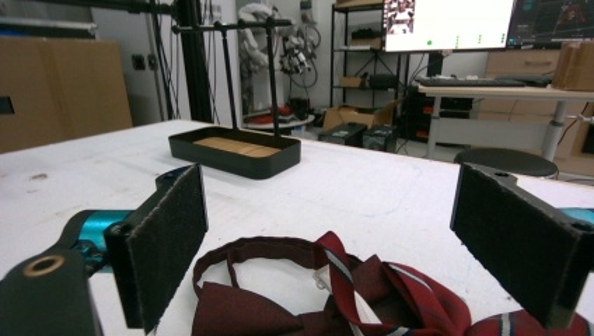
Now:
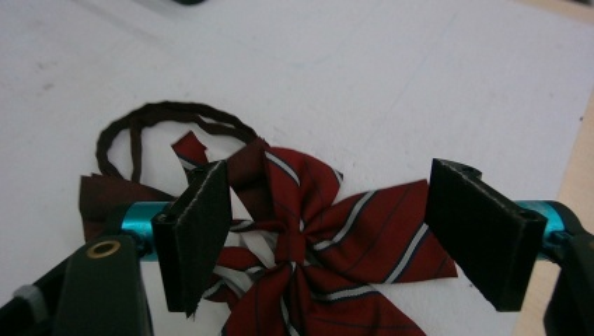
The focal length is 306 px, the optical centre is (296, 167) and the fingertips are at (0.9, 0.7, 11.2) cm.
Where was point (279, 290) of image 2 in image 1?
out of view
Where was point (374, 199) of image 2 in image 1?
[515, 320]
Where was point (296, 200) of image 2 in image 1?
[442, 310]
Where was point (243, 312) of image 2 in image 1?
out of view
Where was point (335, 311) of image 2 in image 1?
out of view
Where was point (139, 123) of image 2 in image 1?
[233, 256]
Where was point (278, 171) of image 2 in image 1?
[412, 282]
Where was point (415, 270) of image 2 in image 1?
out of view
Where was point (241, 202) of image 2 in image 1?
[374, 312]
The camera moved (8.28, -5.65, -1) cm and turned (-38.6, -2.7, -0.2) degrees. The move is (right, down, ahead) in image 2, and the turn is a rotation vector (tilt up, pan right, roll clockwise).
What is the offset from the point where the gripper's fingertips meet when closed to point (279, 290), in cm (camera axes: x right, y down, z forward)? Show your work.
Same point in image 1: out of view, so can't triangulate
Estimated depth ≈ 15.1 cm
Right of the camera = (x - centre x) * depth / focal length = (279 - 296) * 15.1 / 306 = -0.8 cm
Down from the camera = (y - centre y) * depth / focal length = (290 - 167) * 15.1 / 306 = 6.1 cm
Offset = (right, down, depth) - fingertips = (-0.8, 6.1, 15.1) - (0.9, 0.7, 11.2) = (-1.7, 5.4, 3.9) cm
Would the fingertips close on that exact spot? no
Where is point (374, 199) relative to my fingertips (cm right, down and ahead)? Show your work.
Same point in image 1: (515, 320)
Lens distortion: small
Corrected for the turn = (515, 320) rotated by (38.6, 2.7, 0.2) degrees = (517, 104)
Shift in x = 517 - 374 = 143 px
Pixels from centre = 517 - 296 = 221 px
Depth = (focal length * move right - pixels from centre * move ahead) / shift = (306 * 8.28 - 221 * (-1)) / 143 = (2533.68 - (-221)) / 143 = 2754.68 / 143 = 19.3 cm
Right of the camera = (x - centre x) * depth / focal length = (374 - 296) * 19.3 / 306 = 4.9 cm
Down from the camera = (y - centre y) * depth / focal length = (199 - 167) * 19.3 / 306 = 2.0 cm
Offset = (right, down, depth) - fingertips = (4.9, 2.0, 19.3) - (0.9, 0.7, 11.2) = (4.0, 1.3, 8.1) cm
Would the fingertips close on that exact spot? no
